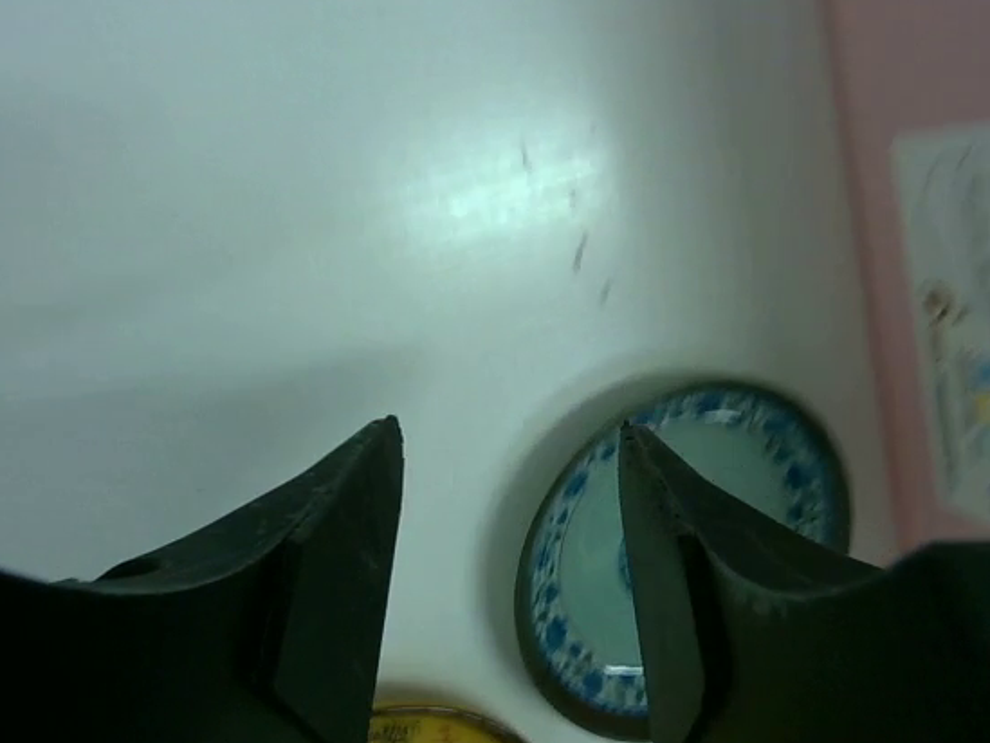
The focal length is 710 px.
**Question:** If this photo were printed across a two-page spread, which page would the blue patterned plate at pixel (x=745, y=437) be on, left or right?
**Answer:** right

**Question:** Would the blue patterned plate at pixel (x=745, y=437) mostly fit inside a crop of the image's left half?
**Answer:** no

